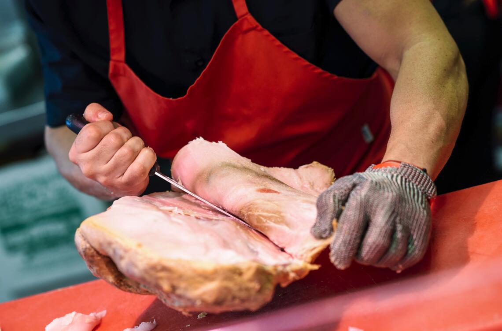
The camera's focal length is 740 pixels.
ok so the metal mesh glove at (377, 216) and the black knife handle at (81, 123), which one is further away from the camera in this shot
Looks like the black knife handle.

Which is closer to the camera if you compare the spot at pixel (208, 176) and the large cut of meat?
The large cut of meat is nearer the lens.

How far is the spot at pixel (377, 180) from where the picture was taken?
Estimated at 83.8 centimeters.

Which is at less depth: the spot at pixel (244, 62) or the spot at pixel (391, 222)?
Closer: the spot at pixel (391, 222)

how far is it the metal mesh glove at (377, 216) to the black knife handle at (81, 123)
It's about 48.8 centimeters.

